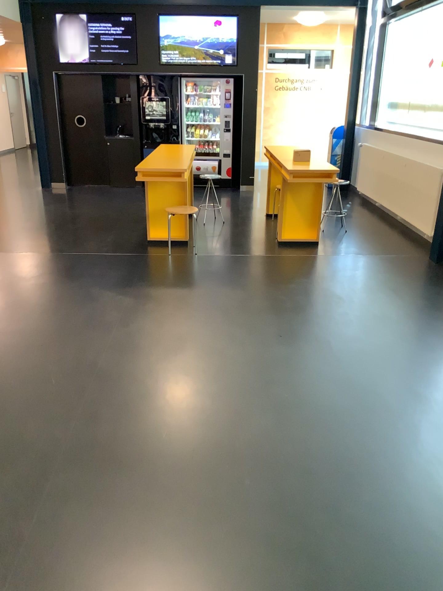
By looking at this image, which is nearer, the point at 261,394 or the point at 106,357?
the point at 261,394

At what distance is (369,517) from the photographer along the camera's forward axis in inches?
77.1

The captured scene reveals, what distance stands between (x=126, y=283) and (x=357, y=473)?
2.71 m

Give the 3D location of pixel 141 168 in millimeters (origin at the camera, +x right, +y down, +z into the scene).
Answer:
(-801, -1209, 4926)

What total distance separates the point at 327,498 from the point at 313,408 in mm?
638

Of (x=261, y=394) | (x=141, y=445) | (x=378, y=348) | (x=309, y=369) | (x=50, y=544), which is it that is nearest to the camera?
(x=50, y=544)

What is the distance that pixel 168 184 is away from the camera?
4.91 meters

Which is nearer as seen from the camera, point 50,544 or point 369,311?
point 50,544

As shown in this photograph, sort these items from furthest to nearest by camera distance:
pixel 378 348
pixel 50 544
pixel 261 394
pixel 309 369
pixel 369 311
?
pixel 369 311, pixel 378 348, pixel 309 369, pixel 261 394, pixel 50 544

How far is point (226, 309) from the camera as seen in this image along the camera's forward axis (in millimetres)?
3855

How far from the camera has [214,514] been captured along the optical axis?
196cm

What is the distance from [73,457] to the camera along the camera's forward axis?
7.41 feet

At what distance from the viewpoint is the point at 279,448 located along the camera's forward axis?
2.34 meters

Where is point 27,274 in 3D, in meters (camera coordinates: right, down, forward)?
(-1.76, -0.13, 4.48)

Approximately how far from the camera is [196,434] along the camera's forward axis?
244 cm

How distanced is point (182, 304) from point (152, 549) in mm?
2277

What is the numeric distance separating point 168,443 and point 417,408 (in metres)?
1.34

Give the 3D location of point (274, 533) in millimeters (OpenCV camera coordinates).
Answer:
(207, 934, 1877)

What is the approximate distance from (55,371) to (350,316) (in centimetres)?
217

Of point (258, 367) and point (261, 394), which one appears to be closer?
point (261, 394)

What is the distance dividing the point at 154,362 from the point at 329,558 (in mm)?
1622

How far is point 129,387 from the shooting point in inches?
111

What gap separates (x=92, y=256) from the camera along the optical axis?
4961mm
